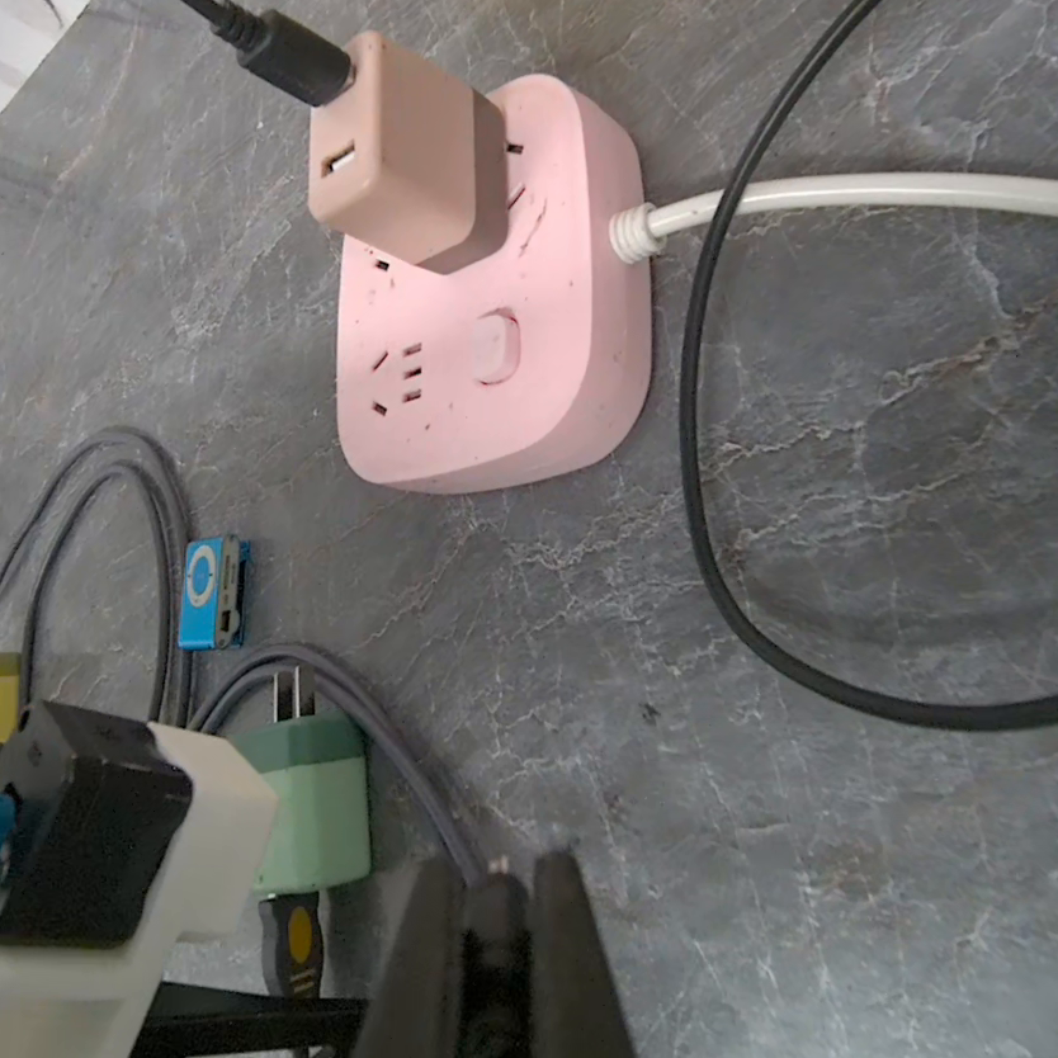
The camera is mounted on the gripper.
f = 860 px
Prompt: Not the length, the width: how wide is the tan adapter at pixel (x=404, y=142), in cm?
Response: 5.3cm.

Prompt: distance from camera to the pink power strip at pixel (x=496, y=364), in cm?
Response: 21.2cm.

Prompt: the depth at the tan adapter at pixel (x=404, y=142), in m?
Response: 0.198m.

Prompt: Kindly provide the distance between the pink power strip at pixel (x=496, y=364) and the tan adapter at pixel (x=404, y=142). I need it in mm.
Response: 53mm.

